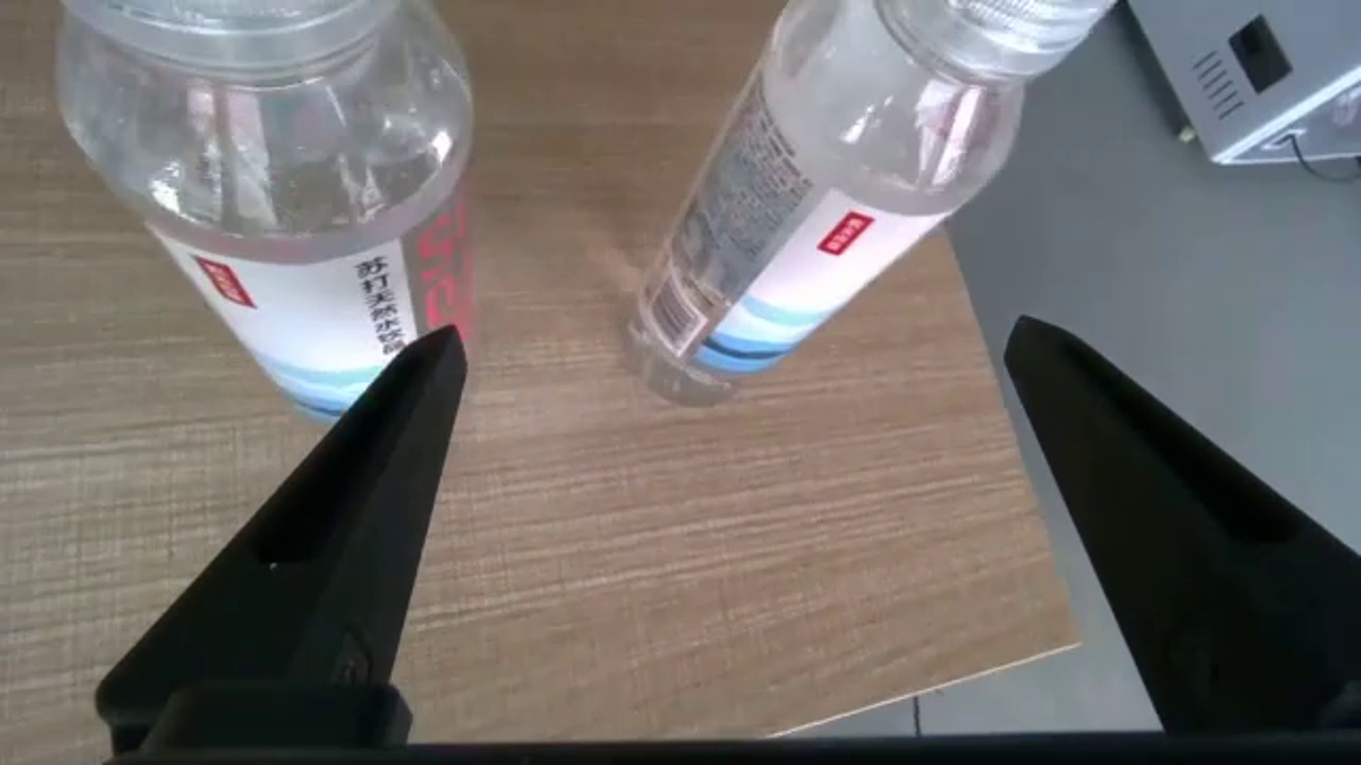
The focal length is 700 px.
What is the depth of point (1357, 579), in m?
0.07
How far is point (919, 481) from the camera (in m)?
0.31
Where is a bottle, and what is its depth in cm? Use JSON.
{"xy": [862, 147], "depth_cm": 13.8}
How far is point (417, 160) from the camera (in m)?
0.11
